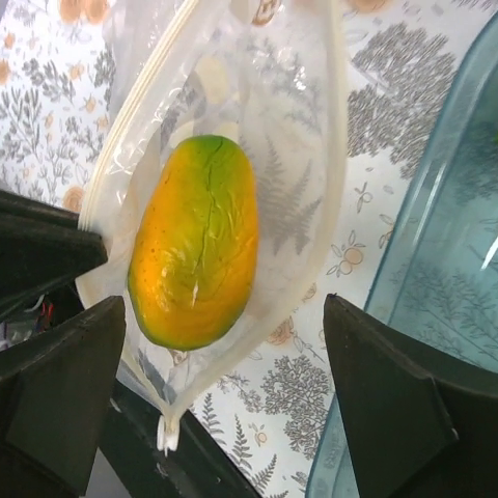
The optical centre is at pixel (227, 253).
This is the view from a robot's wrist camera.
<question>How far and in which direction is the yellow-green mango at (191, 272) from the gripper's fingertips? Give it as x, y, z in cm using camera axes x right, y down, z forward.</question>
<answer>[-1.4, -1.1, 2.3]</answer>
